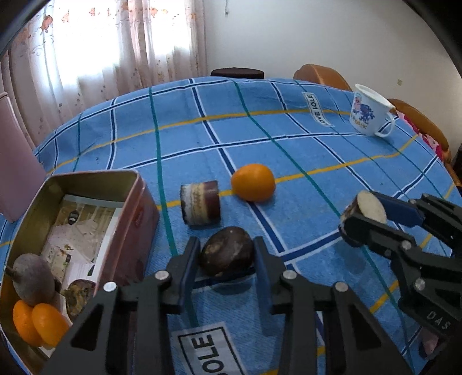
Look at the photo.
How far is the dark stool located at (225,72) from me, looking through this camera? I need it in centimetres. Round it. 157 cm.
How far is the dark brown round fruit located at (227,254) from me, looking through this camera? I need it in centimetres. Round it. 10 cm.
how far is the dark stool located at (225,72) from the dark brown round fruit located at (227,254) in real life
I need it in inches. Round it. 80 in.
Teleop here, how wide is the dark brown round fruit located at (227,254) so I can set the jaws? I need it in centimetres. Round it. 4 cm.
